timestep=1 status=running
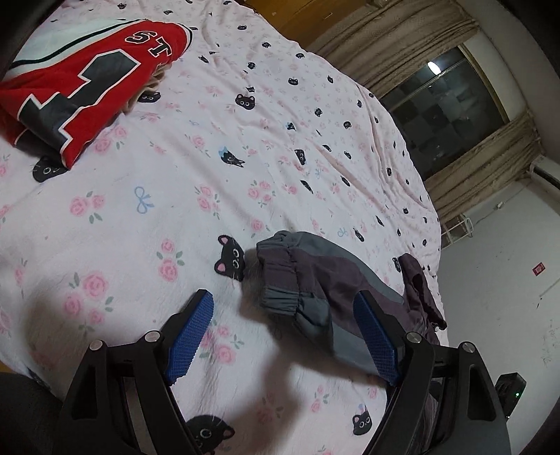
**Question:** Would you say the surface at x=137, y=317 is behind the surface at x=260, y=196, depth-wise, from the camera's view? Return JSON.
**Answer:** {"answer": false}

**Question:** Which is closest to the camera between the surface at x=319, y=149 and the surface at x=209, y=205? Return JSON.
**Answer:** {"answer": "surface at x=209, y=205"}

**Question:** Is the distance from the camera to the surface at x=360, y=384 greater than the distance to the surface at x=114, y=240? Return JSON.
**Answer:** {"answer": true}

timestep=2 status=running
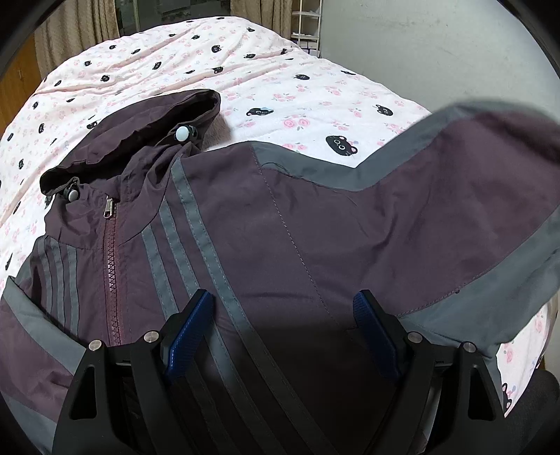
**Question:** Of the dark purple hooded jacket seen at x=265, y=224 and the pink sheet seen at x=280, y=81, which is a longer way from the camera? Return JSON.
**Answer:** {"answer": "pink sheet"}

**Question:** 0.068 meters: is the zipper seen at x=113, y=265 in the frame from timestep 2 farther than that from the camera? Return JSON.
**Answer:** {"answer": true}

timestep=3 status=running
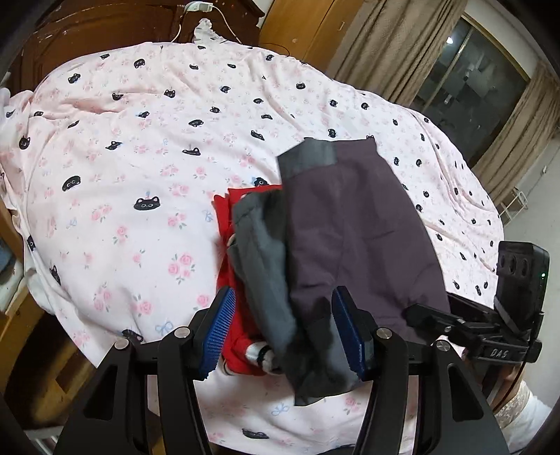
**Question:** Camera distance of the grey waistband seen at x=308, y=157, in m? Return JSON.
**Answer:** {"answer_m": 0.158}

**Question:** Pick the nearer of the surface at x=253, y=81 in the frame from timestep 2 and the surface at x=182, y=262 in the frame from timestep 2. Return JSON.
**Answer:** {"answer": "surface at x=182, y=262 in the frame from timestep 2"}

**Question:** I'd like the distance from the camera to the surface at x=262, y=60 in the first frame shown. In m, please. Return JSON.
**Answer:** {"answer_m": 0.495}

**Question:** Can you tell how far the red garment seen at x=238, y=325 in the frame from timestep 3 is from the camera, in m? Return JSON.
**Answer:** {"answer_m": 0.145}

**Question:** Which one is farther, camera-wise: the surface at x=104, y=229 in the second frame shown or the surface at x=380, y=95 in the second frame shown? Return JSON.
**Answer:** {"answer": "surface at x=380, y=95 in the second frame shown"}

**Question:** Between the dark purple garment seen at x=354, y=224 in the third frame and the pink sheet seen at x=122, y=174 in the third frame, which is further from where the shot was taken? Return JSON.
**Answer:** {"answer": "pink sheet"}

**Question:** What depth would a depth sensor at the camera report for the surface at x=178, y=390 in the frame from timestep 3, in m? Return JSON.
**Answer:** {"answer_m": 0.045}

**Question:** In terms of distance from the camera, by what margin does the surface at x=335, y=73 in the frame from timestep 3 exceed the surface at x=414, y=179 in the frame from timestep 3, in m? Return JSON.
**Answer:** {"answer_m": 0.890}

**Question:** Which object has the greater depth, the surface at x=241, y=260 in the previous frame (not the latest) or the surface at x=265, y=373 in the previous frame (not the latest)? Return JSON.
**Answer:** {"answer": "surface at x=241, y=260 in the previous frame (not the latest)"}

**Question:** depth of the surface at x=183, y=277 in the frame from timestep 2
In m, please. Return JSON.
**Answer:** {"answer_m": 0.108}

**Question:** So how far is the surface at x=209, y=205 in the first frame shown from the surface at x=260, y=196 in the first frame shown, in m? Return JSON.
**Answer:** {"answer_m": 0.058}

